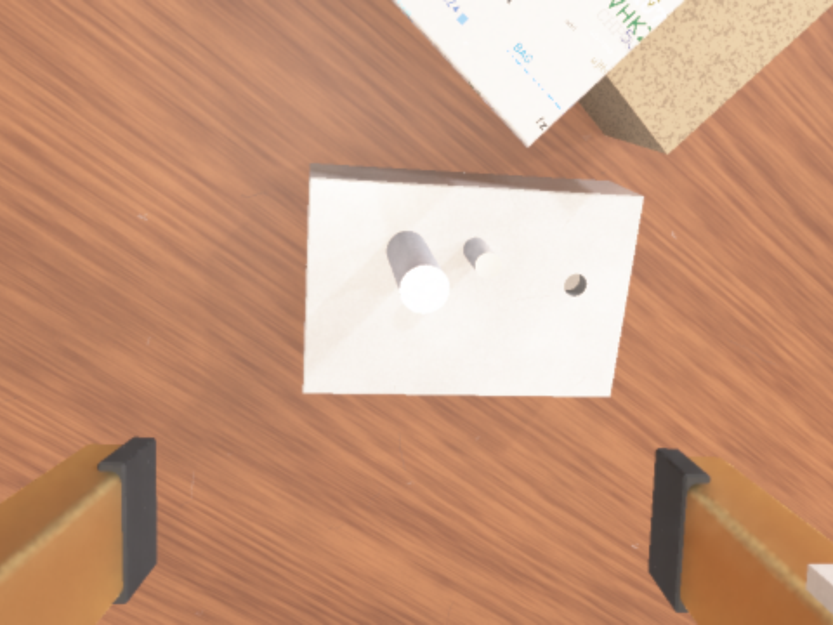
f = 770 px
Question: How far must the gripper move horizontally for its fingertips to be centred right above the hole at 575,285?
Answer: 6cm

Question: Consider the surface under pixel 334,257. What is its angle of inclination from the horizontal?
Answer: 0 deg

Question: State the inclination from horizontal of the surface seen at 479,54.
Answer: 20 deg

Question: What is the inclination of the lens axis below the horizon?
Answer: 70 deg

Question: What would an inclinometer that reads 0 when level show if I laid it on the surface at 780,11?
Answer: 0 deg

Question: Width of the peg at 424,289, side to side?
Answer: 1cm

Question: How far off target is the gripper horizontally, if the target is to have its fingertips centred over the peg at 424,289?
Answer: 4cm

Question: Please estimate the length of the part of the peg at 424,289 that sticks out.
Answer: 4cm

